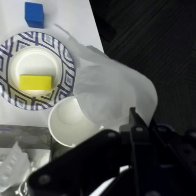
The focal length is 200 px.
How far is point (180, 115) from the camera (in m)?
1.423
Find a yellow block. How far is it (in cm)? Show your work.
Position in the image: (36, 82)
Edges: (19, 82), (51, 83)
Apparent span = sqrt((51 - 19)**2 + (83 - 82)**2) = 32 px
Physical span ~ 6.2 cm
Distance = focal length * physical span / apparent span = 200 * 6.2 / 32 = 38.8 cm
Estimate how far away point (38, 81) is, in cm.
40.1
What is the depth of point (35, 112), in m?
0.428
